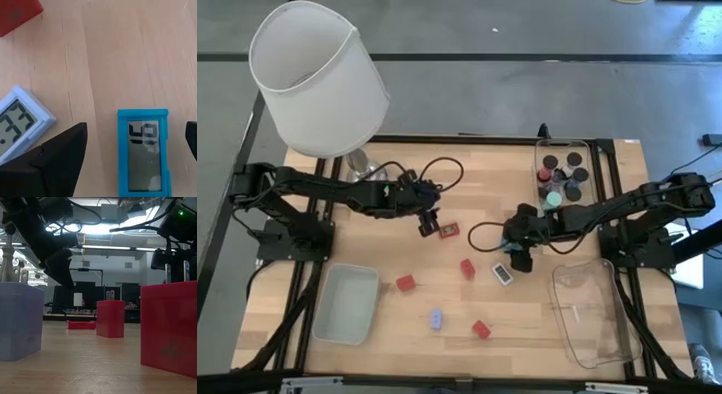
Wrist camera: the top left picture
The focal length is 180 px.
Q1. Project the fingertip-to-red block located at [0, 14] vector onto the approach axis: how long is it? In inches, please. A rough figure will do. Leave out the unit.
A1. 2

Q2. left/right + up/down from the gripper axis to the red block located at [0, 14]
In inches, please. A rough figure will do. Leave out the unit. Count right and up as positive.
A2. (-4, +3)

